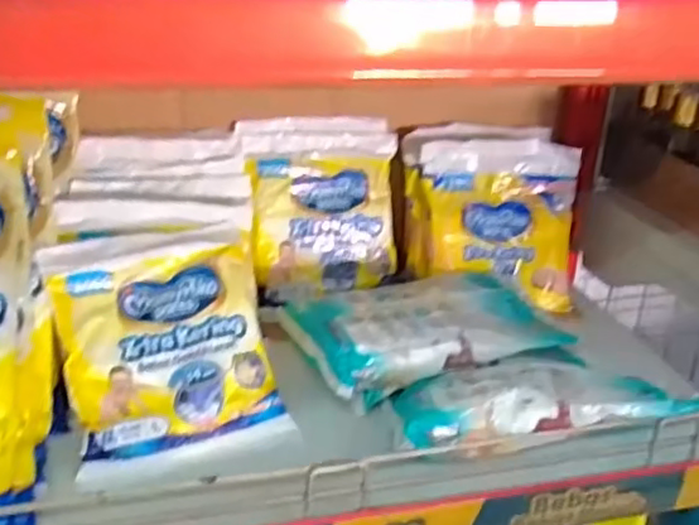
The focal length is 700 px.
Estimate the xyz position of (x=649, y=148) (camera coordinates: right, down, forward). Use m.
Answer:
(0.287, -0.110, 0.676)

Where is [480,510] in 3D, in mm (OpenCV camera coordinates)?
(84, 160, 456)

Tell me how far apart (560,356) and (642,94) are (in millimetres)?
282

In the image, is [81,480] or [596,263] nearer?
[81,480]

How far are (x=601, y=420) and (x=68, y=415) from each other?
1.215 ft

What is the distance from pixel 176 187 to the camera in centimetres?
59.4

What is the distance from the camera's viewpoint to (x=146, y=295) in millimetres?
517

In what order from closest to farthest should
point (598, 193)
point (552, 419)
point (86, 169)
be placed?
1. point (552, 419)
2. point (86, 169)
3. point (598, 193)

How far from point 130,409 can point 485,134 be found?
1.355 feet

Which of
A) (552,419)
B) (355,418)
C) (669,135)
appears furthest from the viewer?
(669,135)

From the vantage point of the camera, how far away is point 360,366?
501 mm

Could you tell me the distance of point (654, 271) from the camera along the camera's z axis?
2.098 ft

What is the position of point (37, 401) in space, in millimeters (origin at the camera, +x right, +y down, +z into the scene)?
(-205, 92, 463)

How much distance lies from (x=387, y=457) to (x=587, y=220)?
1.352ft

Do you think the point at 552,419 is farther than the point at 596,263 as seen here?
No

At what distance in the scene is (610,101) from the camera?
72.3 centimetres

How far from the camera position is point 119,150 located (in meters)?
0.60

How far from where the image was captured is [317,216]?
0.67 metres

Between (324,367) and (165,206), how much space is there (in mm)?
186

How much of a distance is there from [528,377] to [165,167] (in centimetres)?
34.7

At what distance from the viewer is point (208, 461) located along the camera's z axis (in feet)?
1.56

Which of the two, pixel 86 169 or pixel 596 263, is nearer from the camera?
pixel 86 169

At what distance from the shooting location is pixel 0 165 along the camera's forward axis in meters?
0.47
